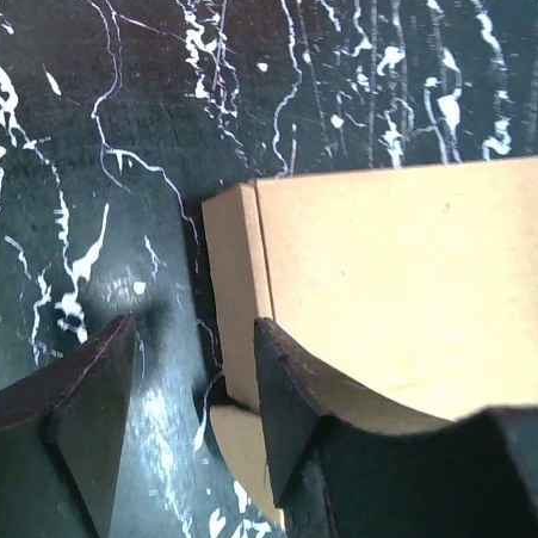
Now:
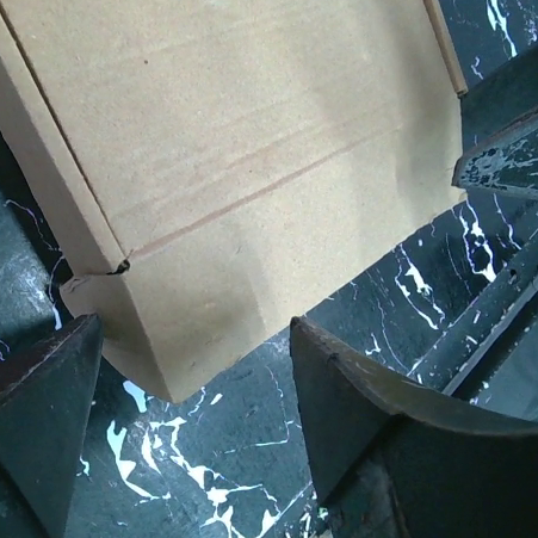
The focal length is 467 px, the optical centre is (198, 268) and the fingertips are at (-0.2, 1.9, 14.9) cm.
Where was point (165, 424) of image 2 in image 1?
[254, 526]
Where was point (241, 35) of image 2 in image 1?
[420, 263]
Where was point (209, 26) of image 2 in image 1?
[398, 252]
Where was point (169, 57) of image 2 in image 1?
[361, 273]
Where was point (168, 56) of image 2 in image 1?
[361, 272]
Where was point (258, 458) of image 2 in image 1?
out of view
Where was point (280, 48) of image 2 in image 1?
[448, 278]
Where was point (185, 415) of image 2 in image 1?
[272, 524]
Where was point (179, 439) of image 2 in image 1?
out of view
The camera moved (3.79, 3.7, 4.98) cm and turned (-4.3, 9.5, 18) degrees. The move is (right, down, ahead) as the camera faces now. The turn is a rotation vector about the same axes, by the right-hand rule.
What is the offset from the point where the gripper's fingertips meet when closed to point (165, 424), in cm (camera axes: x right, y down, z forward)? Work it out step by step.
Same point in image 1: (254, 526)
Lens distortion: small
Without the rotation = (254, 526) rotated by (4.3, -9.5, -18) degrees = (244, 462)
Parallax in x = 244 - 165 = 79 px
Pixels from centre = 244 - 198 = 46 px
Depth = (focal length * move right - pixels from centre * move ahead) / parallax = (467 * 3.79 - 46 * 4.98) / 79 = (1769.93 - 229.08) / 79 = 1540.85 / 79 = 19.5 cm
Right of the camera = (x - centre x) * depth / focal length = (165 - 198) * 19.5 / 467 = -1.4 cm
Down from the camera = (y - centre y) * depth / focal length = (424 - 268) * 19.5 / 467 = 6.5 cm
Offset = (right, down, depth) - fingertips = (-1.4, 6.5, 19.5) - (-0.2, 1.9, 14.9) = (-1.2, 4.6, 4.6) cm
Is that point where the fingertips would close? no
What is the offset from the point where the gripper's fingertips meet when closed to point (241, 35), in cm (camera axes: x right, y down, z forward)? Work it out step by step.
Same point in image 1: (420, 263)
Lens distortion: small
Without the rotation = (420, 263) rotated by (4.3, -9.5, -18) degrees = (317, 176)
Parallax in y = 176 - 35 = 141 px
Pixels from centre = 176 - 268 = -92 px
Depth = (focal length * move down - pixels from centre * move ahead) / parallax = (467 * 3.7 - (-92) * 4.98) / 141 = (1727.9 - (-458.16)) / 141 = 2186.06 / 141 = 15.5 cm
Right of the camera = (x - centre x) * depth / focal length = (241 - 198) * 15.5 / 467 = 1.4 cm
Down from the camera = (y - centre y) * depth / focal length = (35 - 268) * 15.5 / 467 = -7.7 cm
Offset = (right, down, depth) - fingertips = (1.4, -7.7, 15.5) - (-0.2, 1.9, 14.9) = (1.6, -9.6, 0.6) cm
Is that point where the fingertips would close? no
